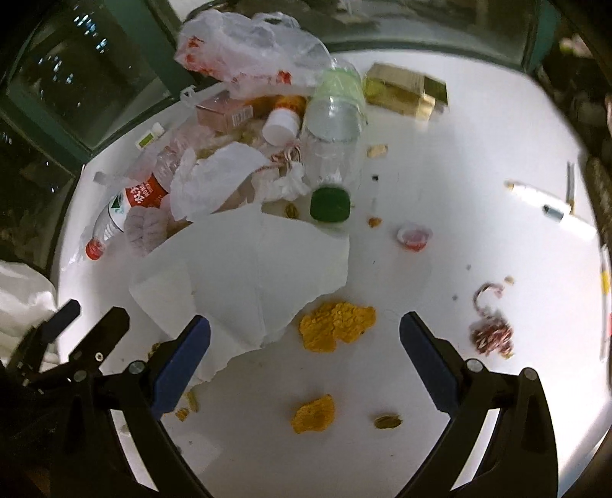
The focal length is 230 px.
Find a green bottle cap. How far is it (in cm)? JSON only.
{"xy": [330, 205], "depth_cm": 18.5}
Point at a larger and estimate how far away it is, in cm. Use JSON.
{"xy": [335, 326], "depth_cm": 18.3}
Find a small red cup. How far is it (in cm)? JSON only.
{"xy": [413, 236], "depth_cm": 19.2}
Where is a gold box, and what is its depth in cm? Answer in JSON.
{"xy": [406, 90], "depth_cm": 21.5}
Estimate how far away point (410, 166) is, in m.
0.217
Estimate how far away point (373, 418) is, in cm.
15.1
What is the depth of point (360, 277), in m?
0.193
